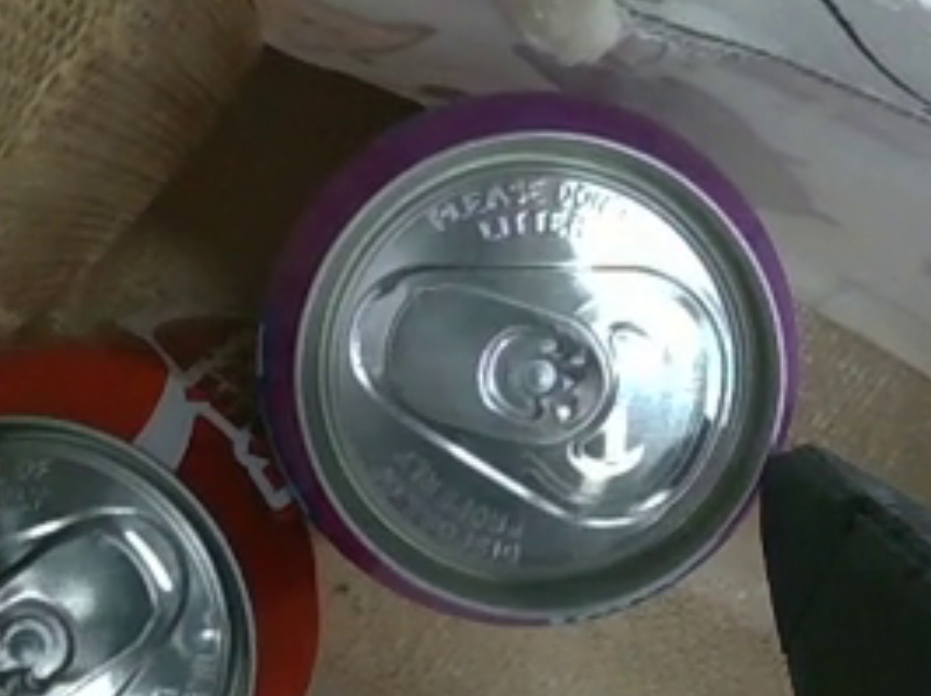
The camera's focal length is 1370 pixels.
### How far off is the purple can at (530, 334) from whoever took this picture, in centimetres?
15.1cm

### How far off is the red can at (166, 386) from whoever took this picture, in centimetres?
16.7cm

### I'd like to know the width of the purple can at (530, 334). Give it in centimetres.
6.0cm

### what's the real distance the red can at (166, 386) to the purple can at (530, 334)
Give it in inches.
1.8in

